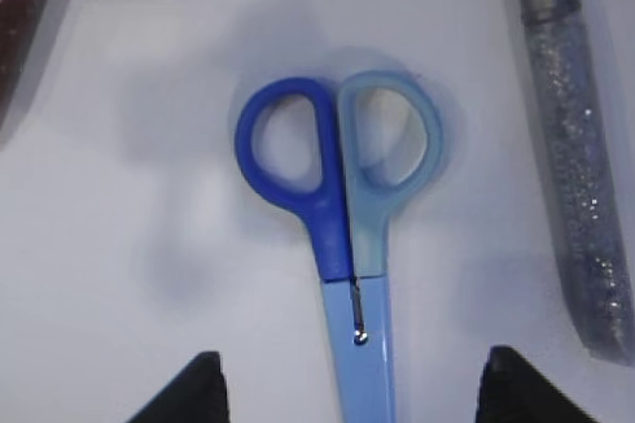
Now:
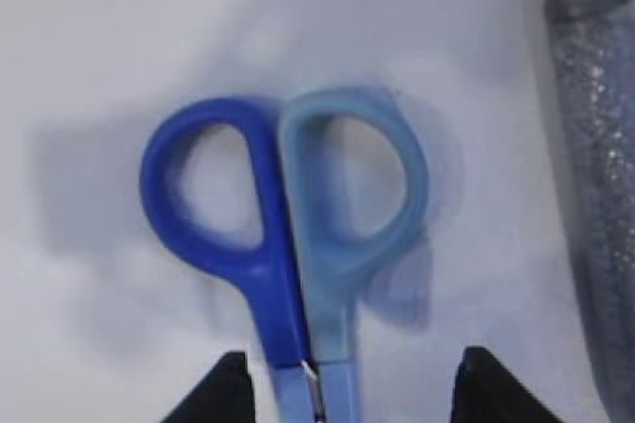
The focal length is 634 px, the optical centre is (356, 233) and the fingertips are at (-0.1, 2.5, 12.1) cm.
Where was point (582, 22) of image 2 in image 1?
[547, 23]
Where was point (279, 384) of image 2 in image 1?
[327, 296]
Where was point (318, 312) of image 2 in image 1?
[361, 237]
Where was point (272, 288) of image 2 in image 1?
[327, 218]
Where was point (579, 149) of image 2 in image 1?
[548, 112]
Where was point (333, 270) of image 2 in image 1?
[373, 204]
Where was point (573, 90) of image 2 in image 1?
[542, 70]
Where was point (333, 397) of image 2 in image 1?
[369, 306]
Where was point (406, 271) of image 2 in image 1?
[424, 211]
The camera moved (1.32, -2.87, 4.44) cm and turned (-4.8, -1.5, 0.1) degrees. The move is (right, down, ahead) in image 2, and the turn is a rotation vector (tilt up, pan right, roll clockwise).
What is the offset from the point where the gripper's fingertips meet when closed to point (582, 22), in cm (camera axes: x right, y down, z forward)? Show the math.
Match in image 1: (547, 23)
Lens distortion: small
Corrected for the turn = (547, 23) rotated by (4.8, 1.5, -0.1) degrees = (571, -40)
Shift in y = -40 - 22 = -62 px
Pixels from centre = -40 - 233 = -273 px
Depth = (focal length × move down - pixels from centre × move ahead) / shift = (634 × (-2.87) - (-273) × 4.44) / (-62) = (-1819.58 - (-1212.12)) / (-62) = -607.46 / (-62) = 9.8 cm
Right of the camera = (x - centre x) × depth / focal length = (582 - 356) × 9.8 / 634 = 3.5 cm
Down from the camera = (y - centre y) × depth / focal length = (22 - 233) × 9.8 / 634 = -3.3 cm
From the fingertips = (right, down, depth) - fingertips = (3.5, -3.3, 9.8) - (-0.1, 2.5, 12.1) = (3.6, -5.8, -2.3) cm
Would closing now pinch that exact spot? no
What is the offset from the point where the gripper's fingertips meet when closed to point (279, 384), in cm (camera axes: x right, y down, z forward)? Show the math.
Match in image 1: (327, 296)
Lens distortion: small
Corrected for the turn = (327, 296) rotated by (4.8, 1.5, -0.1) degrees = (344, 243)
Shift in y = 243 - 384 = -141 px
Pixels from centre = 243 - 233 = 10 px
Depth = (focal length × move down - pixels from centre × move ahead) / shift = (634 × (-2.87) - 10 × 4.44) / (-141) = (-1819.58 - 44.4) / (-141) = -1863.98 / (-141) = 13.2 cm
Right of the camera = (x - centre x) × depth / focal length = (279 - 356) × 13.2 / 634 = -1.6 cm
Down from the camera = (y - centre y) × depth / focal length = (384 - 233) × 13.2 / 634 = 3.1 cm
From the fingertips = (right, down, depth) - fingertips = (-1.6, 3.1, 13.2) - (-0.1, 2.5, 12.1) = (-1.5, 0.6, 1.1) cm
Would closing now pinch that exact spot? maybe
